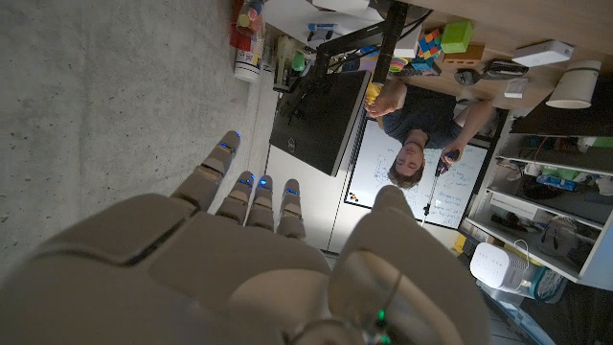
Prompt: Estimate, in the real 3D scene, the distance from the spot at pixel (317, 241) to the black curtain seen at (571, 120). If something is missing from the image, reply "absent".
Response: absent

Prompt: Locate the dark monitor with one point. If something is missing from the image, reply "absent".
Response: (321, 115)

